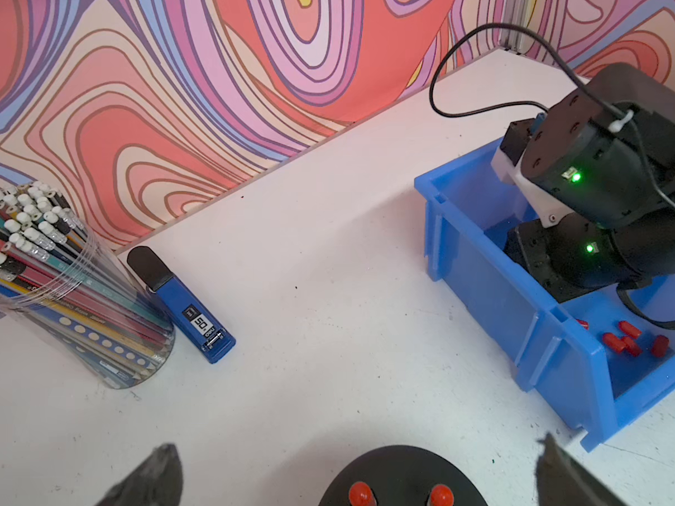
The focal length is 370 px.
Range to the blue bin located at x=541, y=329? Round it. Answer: 27 cm
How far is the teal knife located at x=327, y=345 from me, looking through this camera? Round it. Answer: no teal knife in this image
